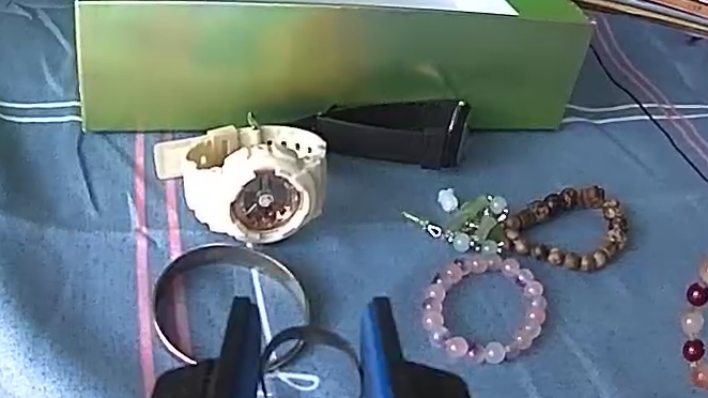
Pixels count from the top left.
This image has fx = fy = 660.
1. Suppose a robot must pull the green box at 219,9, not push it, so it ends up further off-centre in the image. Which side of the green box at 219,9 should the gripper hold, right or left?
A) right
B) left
B
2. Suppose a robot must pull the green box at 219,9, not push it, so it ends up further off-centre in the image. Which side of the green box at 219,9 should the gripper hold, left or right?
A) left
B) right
A
